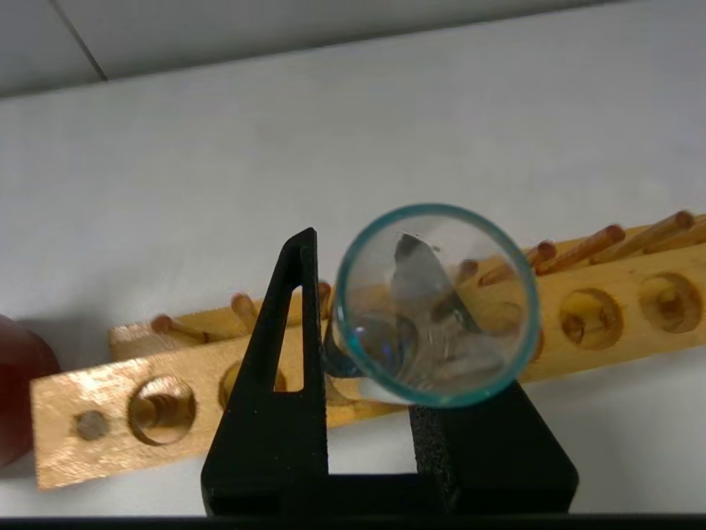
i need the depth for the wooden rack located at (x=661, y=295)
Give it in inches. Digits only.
6.9
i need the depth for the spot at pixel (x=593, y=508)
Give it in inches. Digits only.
9.2
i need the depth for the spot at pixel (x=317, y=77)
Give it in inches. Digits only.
11.4
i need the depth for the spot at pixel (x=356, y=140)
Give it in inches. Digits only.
11.0
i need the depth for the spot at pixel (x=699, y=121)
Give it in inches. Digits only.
11.8
